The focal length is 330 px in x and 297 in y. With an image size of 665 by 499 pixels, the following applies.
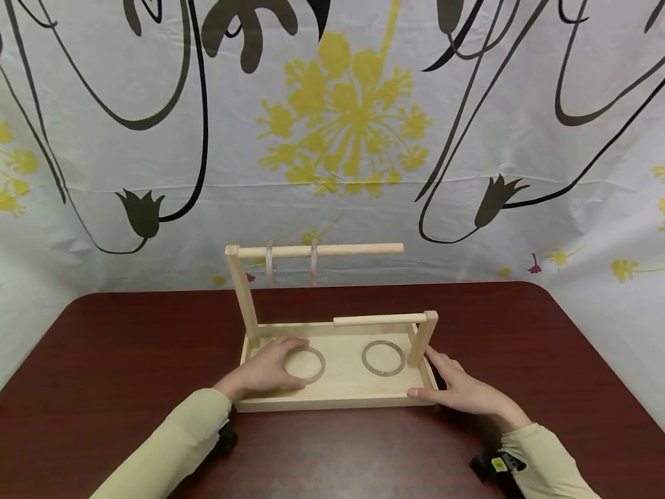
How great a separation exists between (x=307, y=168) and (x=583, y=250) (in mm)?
524

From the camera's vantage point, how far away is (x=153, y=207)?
0.53 meters

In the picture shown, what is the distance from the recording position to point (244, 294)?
0.48 meters

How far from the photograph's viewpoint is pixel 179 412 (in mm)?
388

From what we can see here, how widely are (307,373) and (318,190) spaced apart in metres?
0.33

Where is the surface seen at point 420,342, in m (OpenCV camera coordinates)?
(0.136, 0.159, 0.518)

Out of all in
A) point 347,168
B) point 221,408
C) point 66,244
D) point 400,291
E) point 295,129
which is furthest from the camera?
point 400,291

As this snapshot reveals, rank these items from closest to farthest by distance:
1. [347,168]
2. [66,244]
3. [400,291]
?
[347,168] → [66,244] → [400,291]

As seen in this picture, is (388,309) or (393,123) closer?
(393,123)

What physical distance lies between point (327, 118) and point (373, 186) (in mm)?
139

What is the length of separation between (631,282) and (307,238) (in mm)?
530

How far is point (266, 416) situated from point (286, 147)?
441 mm

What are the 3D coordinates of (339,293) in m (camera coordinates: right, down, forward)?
(0.015, 0.106, 0.727)

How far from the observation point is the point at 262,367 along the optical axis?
461 mm

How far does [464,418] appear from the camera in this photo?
503 millimetres

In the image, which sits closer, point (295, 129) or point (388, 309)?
point (295, 129)

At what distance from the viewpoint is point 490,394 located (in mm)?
444

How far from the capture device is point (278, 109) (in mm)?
441

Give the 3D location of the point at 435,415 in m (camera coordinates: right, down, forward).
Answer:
(0.154, 0.276, 0.501)

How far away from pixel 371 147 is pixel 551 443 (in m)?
0.47

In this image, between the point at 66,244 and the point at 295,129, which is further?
the point at 66,244

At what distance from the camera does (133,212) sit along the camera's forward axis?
0.53 metres

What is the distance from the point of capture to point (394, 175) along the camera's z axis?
520 mm
